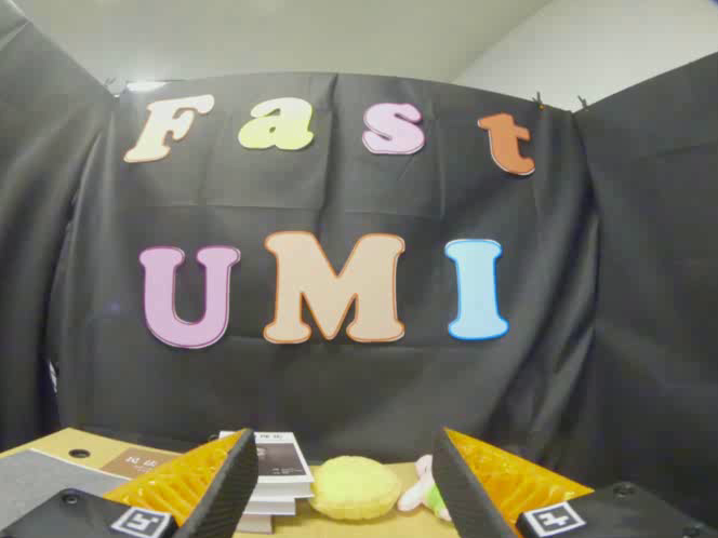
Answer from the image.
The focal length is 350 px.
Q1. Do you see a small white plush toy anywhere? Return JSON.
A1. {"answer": true}

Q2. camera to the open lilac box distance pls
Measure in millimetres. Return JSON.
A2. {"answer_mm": null}

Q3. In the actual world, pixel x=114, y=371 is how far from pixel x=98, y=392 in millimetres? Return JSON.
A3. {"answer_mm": 105}

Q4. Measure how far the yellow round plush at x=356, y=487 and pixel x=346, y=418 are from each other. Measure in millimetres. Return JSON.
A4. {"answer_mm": 389}

